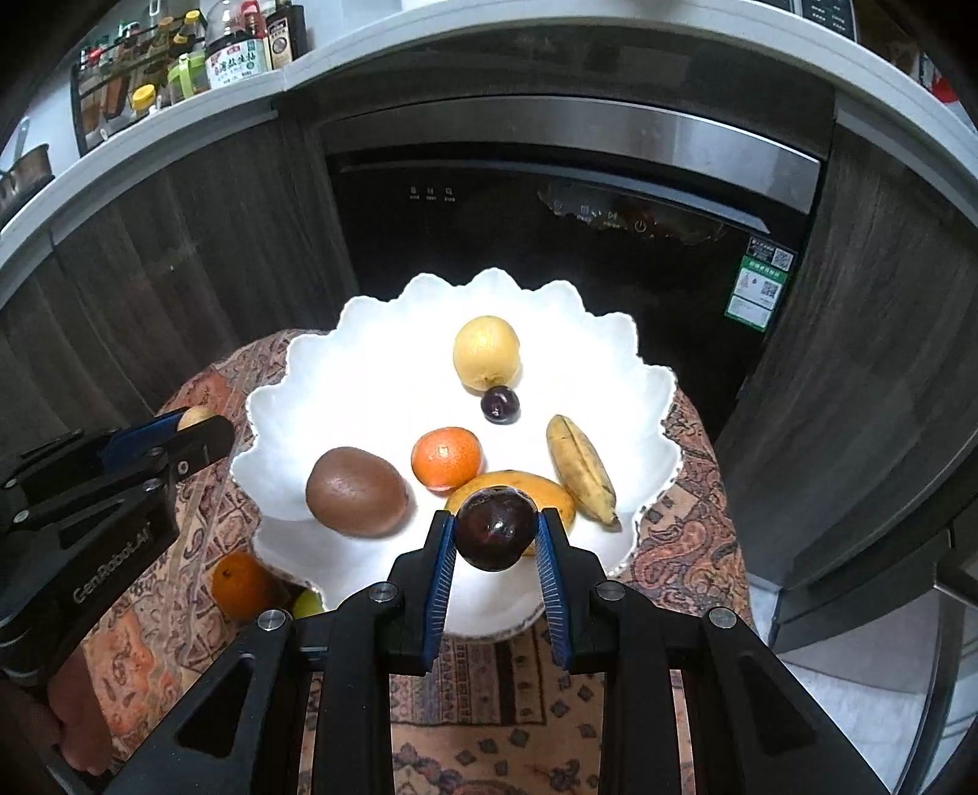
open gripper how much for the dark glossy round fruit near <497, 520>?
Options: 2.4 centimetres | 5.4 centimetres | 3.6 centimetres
2.4 centimetres
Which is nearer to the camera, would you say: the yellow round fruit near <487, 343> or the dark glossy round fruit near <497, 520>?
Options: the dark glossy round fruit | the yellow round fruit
the dark glossy round fruit
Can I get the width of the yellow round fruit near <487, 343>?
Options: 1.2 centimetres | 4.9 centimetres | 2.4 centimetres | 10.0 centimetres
4.9 centimetres
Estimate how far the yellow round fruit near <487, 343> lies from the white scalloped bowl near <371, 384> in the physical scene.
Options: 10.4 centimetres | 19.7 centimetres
10.4 centimetres
